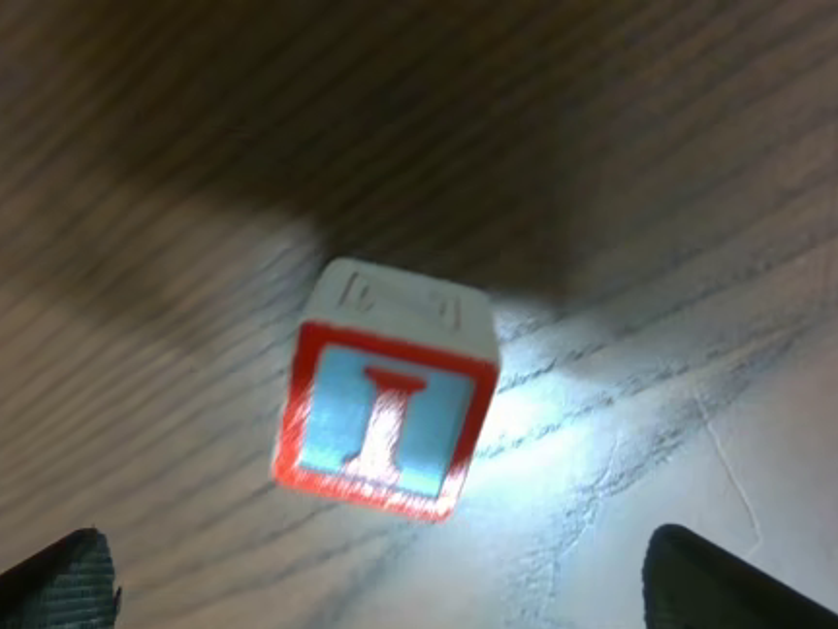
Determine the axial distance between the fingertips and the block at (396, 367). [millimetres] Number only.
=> 7
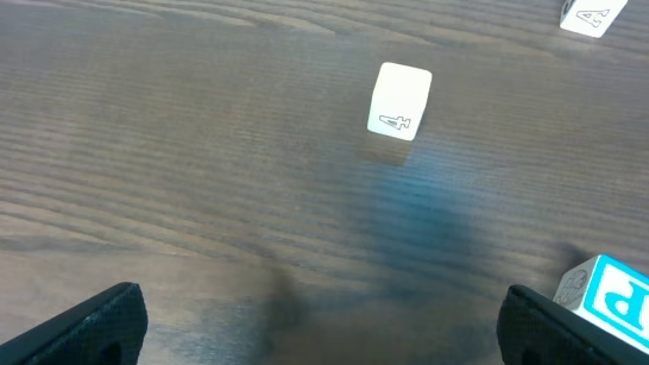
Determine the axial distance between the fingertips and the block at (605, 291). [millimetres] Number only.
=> 49
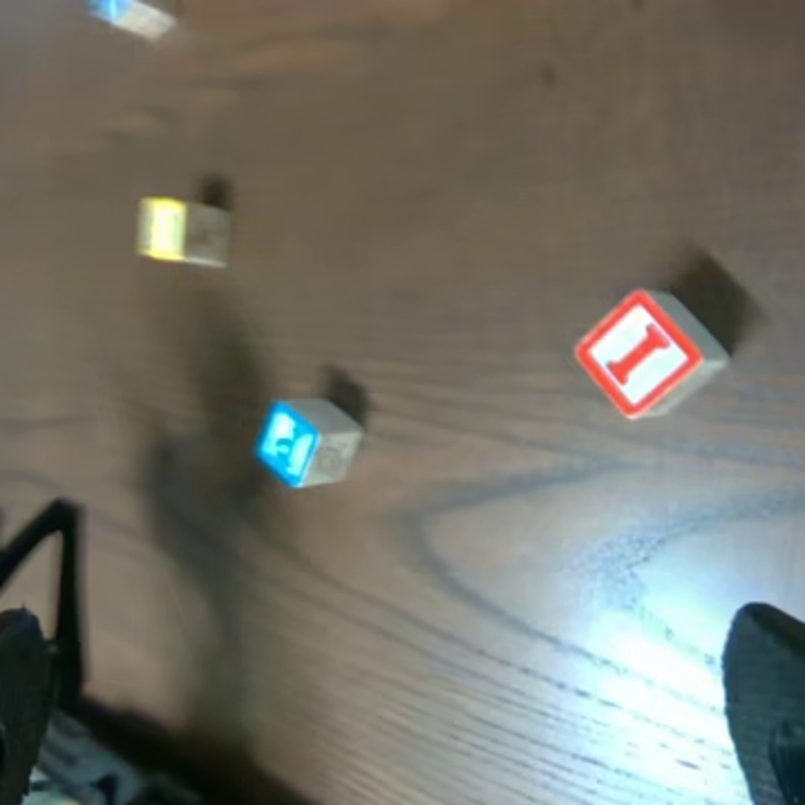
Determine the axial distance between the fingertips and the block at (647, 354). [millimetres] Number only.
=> 134
